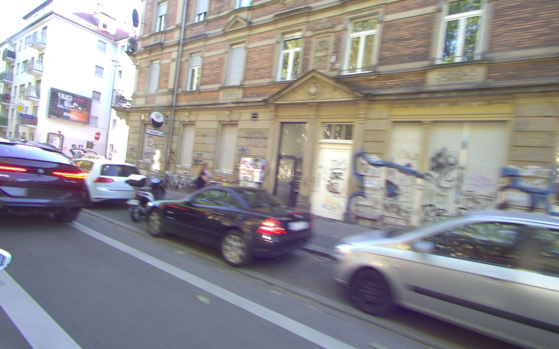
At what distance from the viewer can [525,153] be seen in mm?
7759

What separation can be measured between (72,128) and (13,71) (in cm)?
1414

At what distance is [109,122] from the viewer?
33.1 metres

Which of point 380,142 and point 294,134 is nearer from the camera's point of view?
point 380,142

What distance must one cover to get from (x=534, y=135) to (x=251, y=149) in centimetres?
980

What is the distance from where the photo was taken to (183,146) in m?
16.5

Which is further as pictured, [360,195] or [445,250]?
[360,195]

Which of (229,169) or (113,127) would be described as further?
(113,127)

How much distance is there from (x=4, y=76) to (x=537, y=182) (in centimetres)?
5080

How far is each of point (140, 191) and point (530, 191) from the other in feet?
33.8

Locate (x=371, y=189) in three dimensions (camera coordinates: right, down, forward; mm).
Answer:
(3170, 252, 10051)

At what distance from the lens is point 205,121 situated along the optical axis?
15.1m

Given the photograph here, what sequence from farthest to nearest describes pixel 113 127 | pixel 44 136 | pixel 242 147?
pixel 113 127, pixel 44 136, pixel 242 147

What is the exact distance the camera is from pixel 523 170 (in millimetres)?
7749

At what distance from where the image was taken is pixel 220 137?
1458cm

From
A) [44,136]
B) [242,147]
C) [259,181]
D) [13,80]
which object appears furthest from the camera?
[13,80]

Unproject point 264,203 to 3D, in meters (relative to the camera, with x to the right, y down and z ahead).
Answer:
(-0.32, 0.40, 5.60)

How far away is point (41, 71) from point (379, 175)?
35761 mm

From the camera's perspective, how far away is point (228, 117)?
14053 mm

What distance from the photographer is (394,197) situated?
32.4ft

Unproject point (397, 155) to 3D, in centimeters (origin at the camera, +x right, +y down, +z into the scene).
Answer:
(403, -90, 990)

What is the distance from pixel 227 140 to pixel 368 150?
732cm

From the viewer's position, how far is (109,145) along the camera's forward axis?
33049 millimetres
